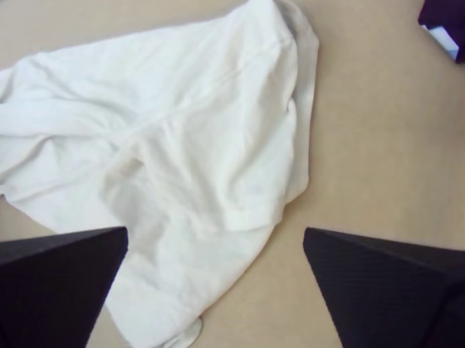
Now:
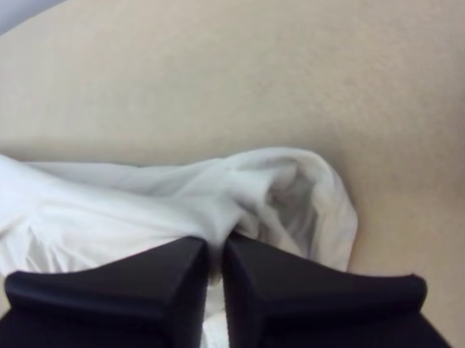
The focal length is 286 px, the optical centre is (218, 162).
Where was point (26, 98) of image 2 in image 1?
[87, 6]
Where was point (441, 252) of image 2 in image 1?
[375, 63]
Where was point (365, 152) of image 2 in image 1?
[321, 12]
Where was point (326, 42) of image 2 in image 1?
out of view
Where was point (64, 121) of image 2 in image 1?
[128, 12]
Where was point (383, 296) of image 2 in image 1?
on the gripper
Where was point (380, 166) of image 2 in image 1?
[330, 18]
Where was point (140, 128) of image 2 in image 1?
[189, 8]
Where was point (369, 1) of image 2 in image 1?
out of view
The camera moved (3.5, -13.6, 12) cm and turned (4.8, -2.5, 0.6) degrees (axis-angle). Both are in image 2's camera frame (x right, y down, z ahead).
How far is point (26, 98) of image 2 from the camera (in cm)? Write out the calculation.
In image 1: (87, 6)
Lens distortion: too large to triangulate
Depth by eye: about 27.3 cm
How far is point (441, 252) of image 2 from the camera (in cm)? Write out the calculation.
In image 1: (375, 63)
Lens distortion: too large to triangulate
Depth by eye: about 12.7 cm
